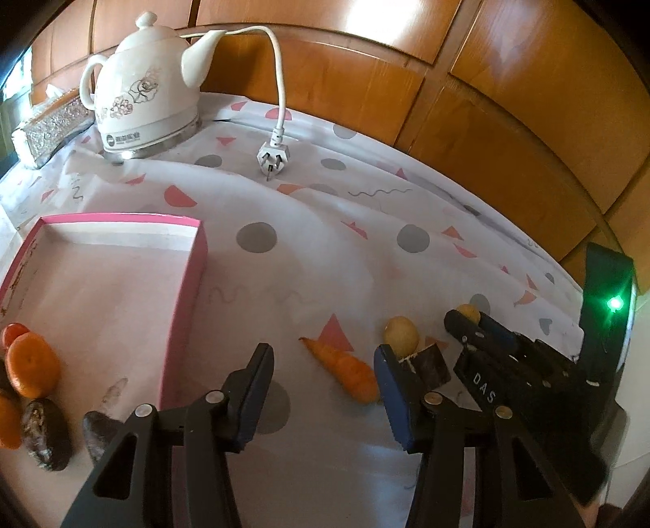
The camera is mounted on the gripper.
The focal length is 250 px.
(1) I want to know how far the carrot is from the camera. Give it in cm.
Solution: approx. 13.4 cm
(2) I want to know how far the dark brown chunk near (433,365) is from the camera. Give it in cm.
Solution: approx. 12.9 cm
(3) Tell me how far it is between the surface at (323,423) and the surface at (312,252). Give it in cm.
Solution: approx. 11.8 cm
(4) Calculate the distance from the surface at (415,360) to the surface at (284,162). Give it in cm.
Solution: approx. 21.4 cm
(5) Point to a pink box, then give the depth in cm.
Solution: (184,308), 11.9 cm
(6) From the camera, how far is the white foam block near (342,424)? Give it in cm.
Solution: I'd need a view that shows the white foam block, and this one doesn't.
